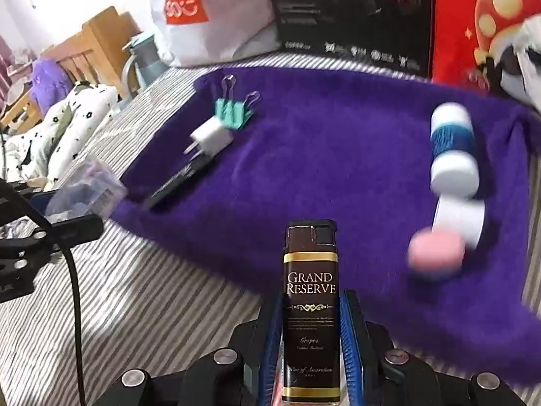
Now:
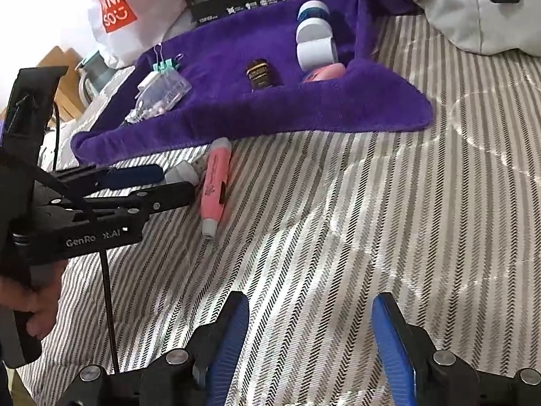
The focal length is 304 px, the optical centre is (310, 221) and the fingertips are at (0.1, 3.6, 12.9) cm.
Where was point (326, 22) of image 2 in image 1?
[474, 161]
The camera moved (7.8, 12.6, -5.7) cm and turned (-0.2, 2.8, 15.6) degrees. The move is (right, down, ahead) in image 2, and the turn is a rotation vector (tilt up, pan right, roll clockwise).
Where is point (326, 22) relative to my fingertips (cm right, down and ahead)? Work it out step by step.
In image 1: (474, 161)
Lens distortion: too large to triangulate
Depth: about 25.0 cm
Right of the camera: about 1.5 cm
Down from the camera: about -19.4 cm
From the fingertips = (right, down, depth) - fingertips = (1.5, -19.4, 25.0) - (0.1, 3.6, 12.9) = (1.4, -23.0, 12.1) cm
Would closing now pinch that exact spot? no
